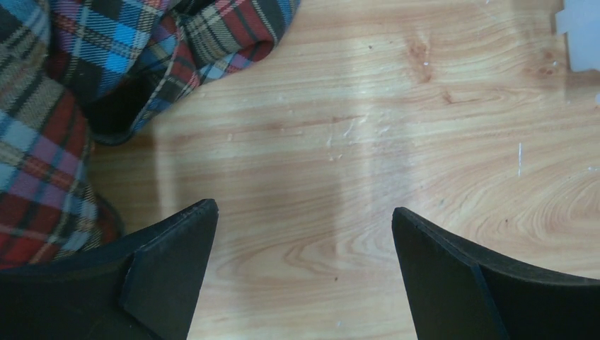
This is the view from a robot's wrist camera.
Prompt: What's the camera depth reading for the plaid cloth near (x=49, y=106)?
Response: ~4.0 in.

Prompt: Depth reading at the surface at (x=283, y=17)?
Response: ~6.4 in.

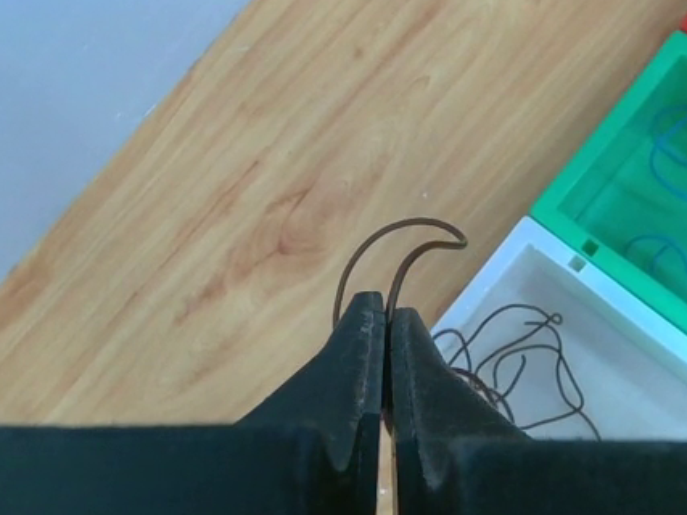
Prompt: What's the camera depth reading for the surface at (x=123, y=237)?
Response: ~19.9 in.

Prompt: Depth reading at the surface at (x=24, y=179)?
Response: ~18.9 in.

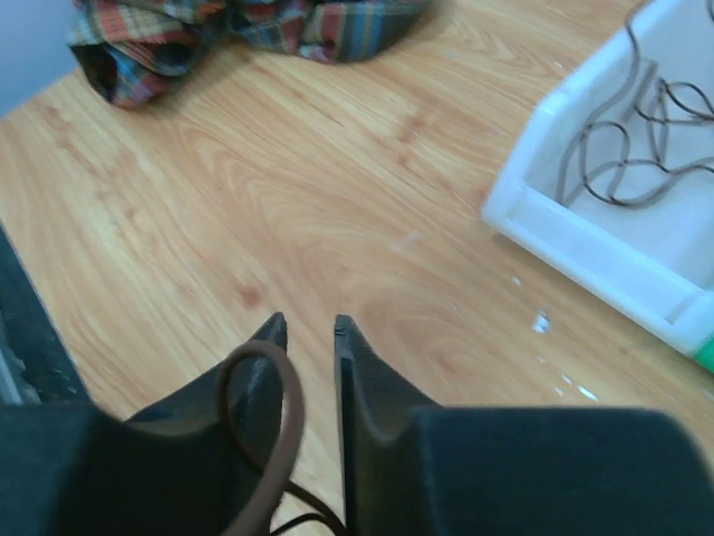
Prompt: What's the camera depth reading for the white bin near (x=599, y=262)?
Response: ~9.5 in.

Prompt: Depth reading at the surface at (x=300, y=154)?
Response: ~14.1 in.

